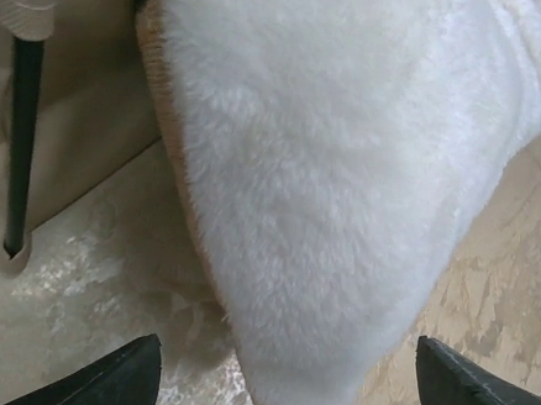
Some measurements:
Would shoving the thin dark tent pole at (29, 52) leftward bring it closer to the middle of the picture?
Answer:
No
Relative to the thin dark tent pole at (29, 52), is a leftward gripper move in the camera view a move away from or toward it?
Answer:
Toward
